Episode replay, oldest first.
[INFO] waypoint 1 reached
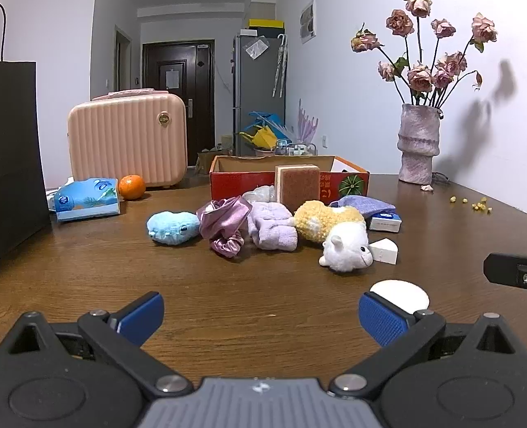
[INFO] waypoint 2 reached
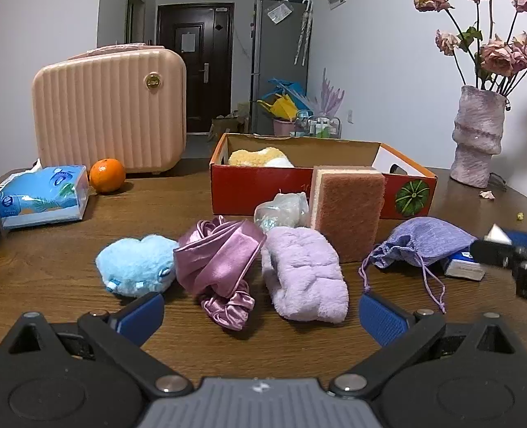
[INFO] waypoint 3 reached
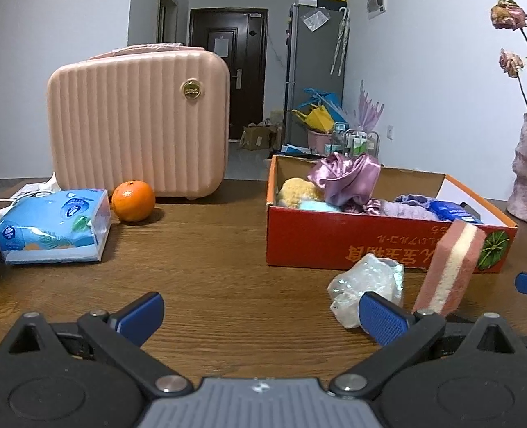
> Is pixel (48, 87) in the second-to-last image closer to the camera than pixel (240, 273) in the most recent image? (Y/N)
N
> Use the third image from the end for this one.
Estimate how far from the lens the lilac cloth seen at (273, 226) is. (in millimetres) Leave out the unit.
423
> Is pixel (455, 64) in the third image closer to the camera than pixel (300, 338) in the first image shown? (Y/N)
N
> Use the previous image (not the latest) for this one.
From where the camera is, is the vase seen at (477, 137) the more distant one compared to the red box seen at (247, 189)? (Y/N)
Y
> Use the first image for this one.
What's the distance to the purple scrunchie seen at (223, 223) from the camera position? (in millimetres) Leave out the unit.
393
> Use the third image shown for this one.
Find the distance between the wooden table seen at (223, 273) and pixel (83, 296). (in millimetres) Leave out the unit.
150
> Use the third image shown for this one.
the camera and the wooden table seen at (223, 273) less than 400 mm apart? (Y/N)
Y
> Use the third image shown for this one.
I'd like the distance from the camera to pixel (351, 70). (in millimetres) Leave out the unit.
2540
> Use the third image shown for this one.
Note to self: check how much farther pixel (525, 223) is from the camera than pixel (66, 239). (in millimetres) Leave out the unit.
213
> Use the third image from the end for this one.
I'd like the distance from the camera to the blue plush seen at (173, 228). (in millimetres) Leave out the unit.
426
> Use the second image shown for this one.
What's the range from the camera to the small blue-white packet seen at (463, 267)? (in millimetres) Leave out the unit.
285
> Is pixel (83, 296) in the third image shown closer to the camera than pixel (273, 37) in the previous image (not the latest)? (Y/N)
Y
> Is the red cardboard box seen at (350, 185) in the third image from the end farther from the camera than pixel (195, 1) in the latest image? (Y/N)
N
